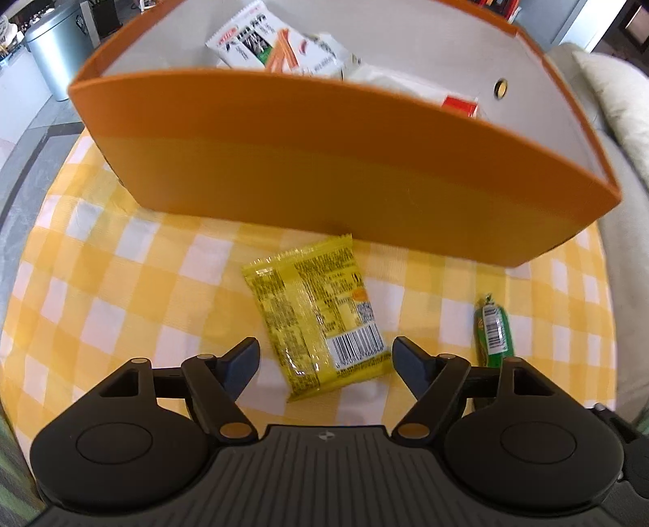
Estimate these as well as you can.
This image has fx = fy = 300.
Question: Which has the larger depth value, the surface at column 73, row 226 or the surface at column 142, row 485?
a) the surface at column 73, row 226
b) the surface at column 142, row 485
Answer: a

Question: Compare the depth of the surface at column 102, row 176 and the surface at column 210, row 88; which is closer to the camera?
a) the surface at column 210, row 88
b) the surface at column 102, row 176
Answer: a

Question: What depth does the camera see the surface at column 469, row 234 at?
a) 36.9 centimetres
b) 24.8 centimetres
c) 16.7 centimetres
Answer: c

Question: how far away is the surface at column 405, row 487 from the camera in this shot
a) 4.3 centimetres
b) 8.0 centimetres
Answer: a

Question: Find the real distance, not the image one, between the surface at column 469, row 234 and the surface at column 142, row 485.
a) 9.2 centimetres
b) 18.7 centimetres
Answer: b

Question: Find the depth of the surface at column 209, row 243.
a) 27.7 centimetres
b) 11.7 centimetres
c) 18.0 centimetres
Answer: c

